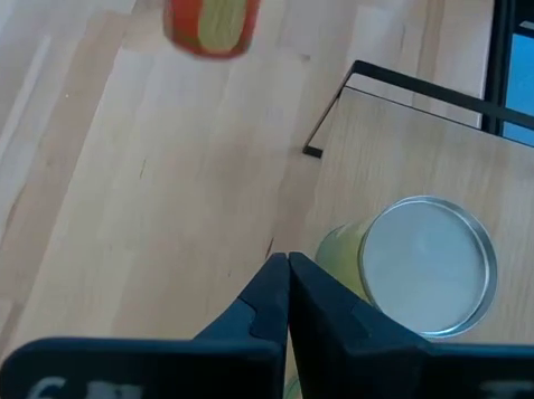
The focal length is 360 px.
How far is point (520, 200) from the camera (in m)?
0.289
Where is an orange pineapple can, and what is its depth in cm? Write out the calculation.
Pixel: (208, 26)
Edge pixels: (165, 29), (253, 29)
Apparent span = 253 - 165 = 88 px
Actual span ≈ 6.4 cm
Depth = focal length * actual span / apparent span = 360 * 6.4 / 88 = 26.2 cm
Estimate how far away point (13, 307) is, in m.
0.380
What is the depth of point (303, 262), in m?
0.097
